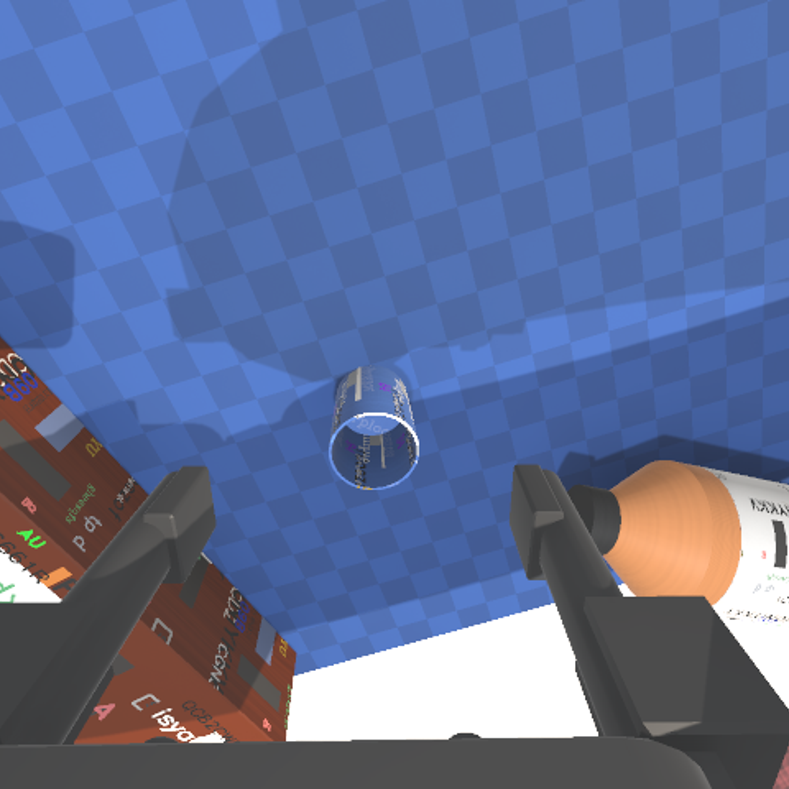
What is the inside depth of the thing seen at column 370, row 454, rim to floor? roughly 4.0 cm
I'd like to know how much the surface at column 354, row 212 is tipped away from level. roughly 0 degrees
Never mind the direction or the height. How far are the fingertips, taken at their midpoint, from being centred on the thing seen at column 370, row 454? roughly 2.6 cm
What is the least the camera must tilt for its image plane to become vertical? roughly 65 degrees
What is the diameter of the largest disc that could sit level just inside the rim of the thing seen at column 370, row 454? roughly 3.2 cm
